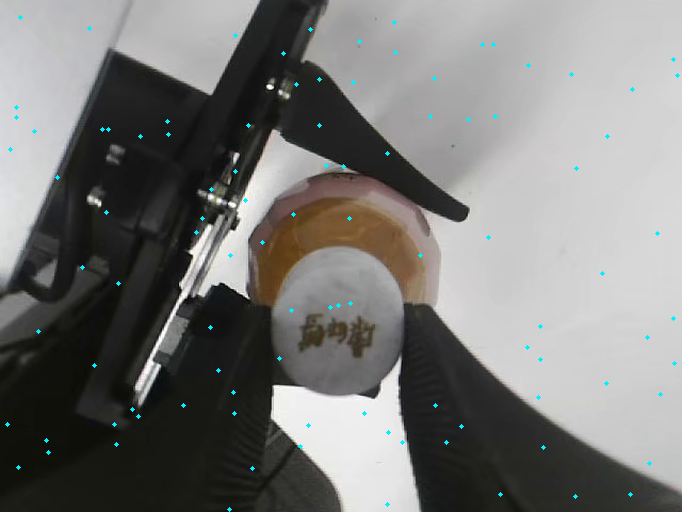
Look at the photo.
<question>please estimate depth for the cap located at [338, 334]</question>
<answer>The estimated depth of the cap located at [338, 334] from the camera is 11.0 cm.</answer>
